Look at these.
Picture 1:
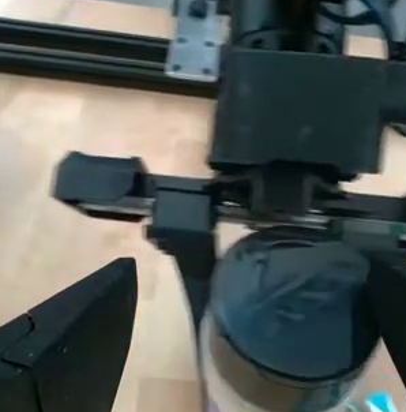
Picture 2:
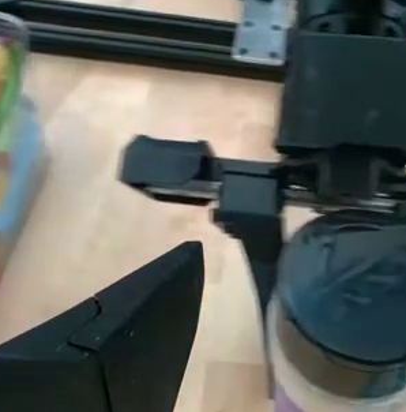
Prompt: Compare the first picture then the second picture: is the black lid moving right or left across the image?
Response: right

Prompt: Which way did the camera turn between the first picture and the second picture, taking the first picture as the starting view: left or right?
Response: left

